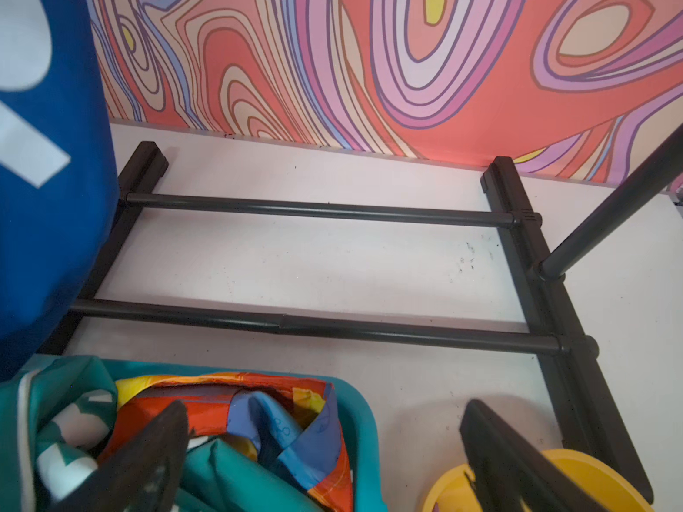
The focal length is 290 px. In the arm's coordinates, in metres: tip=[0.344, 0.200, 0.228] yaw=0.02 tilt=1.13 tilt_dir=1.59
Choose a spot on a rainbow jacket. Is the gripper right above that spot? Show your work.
Rainbow jacket: at (291, 424)
Where the gripper would land: (325, 452)
Gap right in the image ≈ -0.022 m
Gap up in the image ≈ 0.015 m
Image right, in the arm's axes = (cos(yaw), sin(yaw)) = (cos(0.02), sin(0.02)) = (1.000, 0.020)
Image up, in the arm's axes = (-sin(yaw), cos(yaw)) = (-0.020, 1.000)
Move = gap right × image right + gap up × image up = -0.022 × (1.000, 0.020) + 0.015 × (-0.020, 1.000) = (-0.022, 0.015) m
New position = tip + move = (0.344, 0.200) + (-0.022, 0.015) = (0.322, 0.215) m
Length of the move = √((-0.022)² + 0.015²) = 0.027 m
Lined up (within 0.02 m)? 0.027 ≥ 0.02, so no
